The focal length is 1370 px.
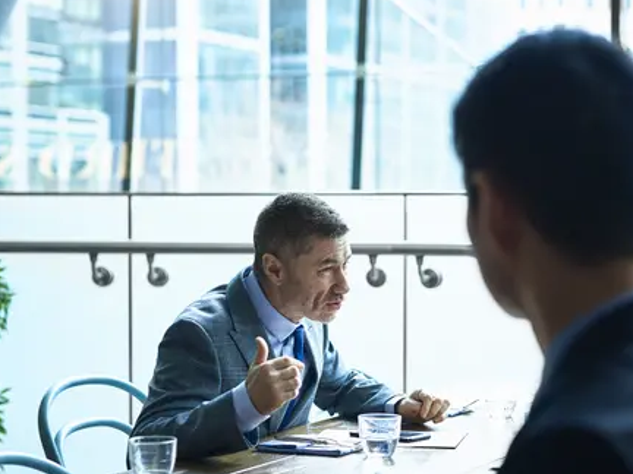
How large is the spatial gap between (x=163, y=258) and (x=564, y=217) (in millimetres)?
4529

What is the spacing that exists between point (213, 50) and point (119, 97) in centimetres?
58

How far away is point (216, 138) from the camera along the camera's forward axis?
25.0 ft

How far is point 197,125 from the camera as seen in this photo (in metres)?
7.58

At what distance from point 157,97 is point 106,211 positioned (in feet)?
4.09

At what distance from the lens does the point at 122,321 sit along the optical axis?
18.3 feet

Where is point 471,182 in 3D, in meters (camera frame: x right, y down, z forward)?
(0.13, -0.05, 1.13)

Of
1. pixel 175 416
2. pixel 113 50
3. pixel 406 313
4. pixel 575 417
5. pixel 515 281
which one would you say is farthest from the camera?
pixel 113 50

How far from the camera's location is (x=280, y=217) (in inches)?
125

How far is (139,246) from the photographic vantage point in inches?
191

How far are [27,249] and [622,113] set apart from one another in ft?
13.7

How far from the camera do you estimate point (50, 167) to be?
7873mm

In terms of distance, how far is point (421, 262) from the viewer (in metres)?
4.60

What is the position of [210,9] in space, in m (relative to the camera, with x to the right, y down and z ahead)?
(-0.58, -1.25, 7.64)

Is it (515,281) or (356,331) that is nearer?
(515,281)

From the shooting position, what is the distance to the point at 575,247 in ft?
3.54

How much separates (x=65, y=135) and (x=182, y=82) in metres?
0.75

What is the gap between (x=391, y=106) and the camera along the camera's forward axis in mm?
6920

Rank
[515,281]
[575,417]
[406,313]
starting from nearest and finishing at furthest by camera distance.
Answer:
[575,417] → [515,281] → [406,313]

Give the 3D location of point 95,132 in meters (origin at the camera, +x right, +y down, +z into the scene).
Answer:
(-1.20, -0.57, 7.60)

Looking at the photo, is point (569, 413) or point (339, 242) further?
point (339, 242)

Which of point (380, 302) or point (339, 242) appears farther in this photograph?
point (380, 302)

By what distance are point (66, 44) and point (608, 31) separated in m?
3.05
